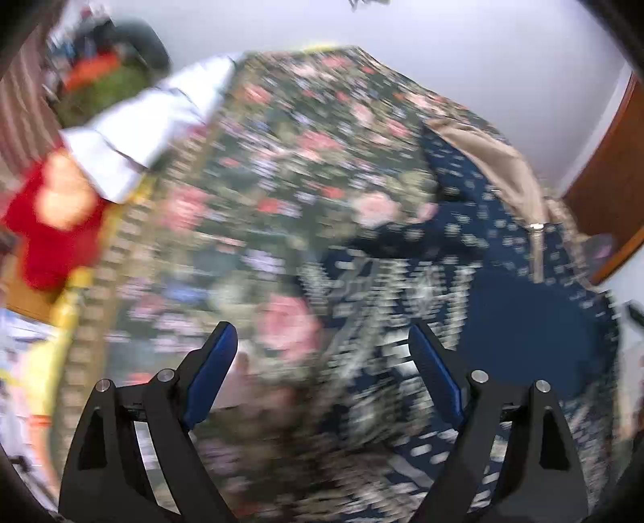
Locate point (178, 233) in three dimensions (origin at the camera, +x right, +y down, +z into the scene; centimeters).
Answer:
(-13.3, -2.4, 20.1)

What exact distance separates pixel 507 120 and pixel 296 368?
1.799 m

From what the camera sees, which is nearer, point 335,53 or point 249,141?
point 249,141

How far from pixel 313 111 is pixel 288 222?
239mm

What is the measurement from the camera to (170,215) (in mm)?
209

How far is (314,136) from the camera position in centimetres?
33.8

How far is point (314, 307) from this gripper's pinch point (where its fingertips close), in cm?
7.7

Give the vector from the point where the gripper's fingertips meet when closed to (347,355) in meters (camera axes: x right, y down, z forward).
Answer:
(0.020, 0.040, 0.051)

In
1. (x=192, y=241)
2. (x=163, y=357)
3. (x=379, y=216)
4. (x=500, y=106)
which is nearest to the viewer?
(x=163, y=357)

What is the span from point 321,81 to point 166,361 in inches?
19.47

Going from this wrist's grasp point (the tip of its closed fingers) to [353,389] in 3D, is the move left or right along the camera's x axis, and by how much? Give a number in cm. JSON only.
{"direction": "right", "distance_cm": 2.3}

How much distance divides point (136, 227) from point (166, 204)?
0.040 metres

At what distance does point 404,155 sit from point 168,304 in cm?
32.6

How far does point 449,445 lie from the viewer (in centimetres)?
13.2

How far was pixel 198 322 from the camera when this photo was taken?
6.64 inches

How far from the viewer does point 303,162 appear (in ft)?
0.896

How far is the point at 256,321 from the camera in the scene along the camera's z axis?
190mm

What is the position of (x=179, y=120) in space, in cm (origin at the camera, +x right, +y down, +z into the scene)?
(-24.2, -23.4, 31.8)

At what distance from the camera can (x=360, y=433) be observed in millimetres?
151

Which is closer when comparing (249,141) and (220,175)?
(220,175)

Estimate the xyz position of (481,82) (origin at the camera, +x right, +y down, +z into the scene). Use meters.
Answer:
(0.900, -1.002, 0.912)

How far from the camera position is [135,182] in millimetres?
248

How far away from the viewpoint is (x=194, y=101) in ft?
1.151

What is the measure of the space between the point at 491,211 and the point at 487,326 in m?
0.120

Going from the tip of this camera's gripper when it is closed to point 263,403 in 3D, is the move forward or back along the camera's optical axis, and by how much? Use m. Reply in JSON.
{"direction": "forward", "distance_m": 0.024}

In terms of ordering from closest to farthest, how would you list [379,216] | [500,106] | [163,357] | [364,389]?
[163,357]
[364,389]
[379,216]
[500,106]

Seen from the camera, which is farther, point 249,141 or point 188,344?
point 249,141
